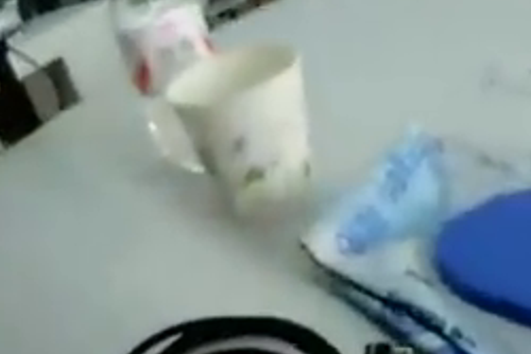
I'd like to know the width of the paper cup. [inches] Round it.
About 2 inches.

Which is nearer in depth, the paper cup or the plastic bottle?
The paper cup.

